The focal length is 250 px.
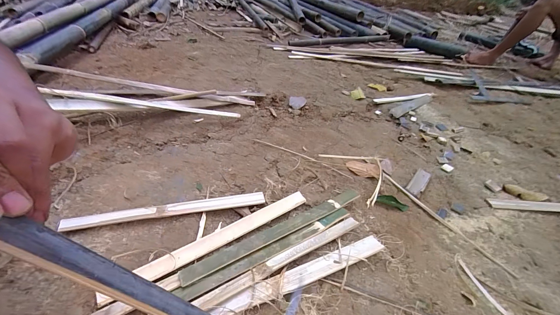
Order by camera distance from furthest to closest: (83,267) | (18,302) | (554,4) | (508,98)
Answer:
(554,4) > (508,98) > (18,302) > (83,267)

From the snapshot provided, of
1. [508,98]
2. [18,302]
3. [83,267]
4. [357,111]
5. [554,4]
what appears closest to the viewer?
[83,267]

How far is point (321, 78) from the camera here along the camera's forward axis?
1.227 m

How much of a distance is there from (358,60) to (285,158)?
1.142 metres

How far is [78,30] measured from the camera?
131.5 centimetres

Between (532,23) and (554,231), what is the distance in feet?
5.857

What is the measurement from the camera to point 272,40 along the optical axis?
1.946 m

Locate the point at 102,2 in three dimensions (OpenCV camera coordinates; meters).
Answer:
(-1.405, -1.225, 1.991)

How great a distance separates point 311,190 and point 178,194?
1.035 ft

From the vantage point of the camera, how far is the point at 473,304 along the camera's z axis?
0.447m

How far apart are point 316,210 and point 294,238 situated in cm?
8.7

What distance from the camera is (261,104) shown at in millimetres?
985

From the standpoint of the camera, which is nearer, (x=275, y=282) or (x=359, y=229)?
(x=275, y=282)

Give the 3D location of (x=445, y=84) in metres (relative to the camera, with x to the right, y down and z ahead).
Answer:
(0.889, -0.392, 1.354)

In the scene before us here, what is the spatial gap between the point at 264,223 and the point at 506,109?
4.160ft

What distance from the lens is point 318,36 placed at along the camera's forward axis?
6.834 feet

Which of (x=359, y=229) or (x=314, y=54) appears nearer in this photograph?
(x=359, y=229)

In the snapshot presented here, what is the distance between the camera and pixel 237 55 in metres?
1.525

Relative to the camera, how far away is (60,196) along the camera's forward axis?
57.0 cm

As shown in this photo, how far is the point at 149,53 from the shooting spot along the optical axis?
1.465 meters

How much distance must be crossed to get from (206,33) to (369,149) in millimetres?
1738

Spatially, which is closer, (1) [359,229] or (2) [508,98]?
(1) [359,229]

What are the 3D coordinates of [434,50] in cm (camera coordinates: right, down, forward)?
(106.8, -74.1, 174.5)
